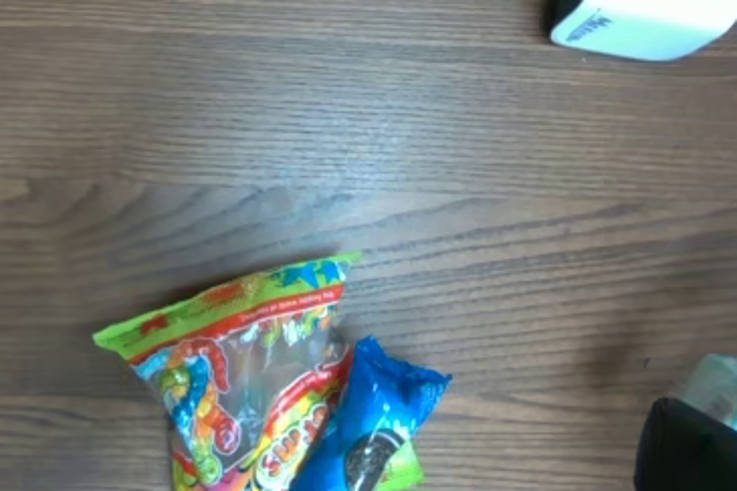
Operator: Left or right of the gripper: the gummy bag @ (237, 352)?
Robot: Going by the photo, left.
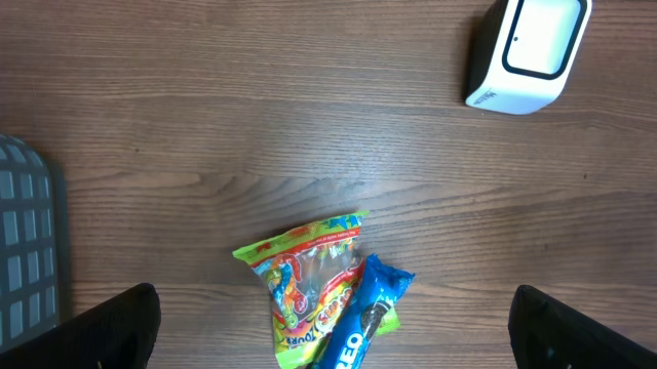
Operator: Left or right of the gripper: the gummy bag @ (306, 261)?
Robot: Going by the photo, left.
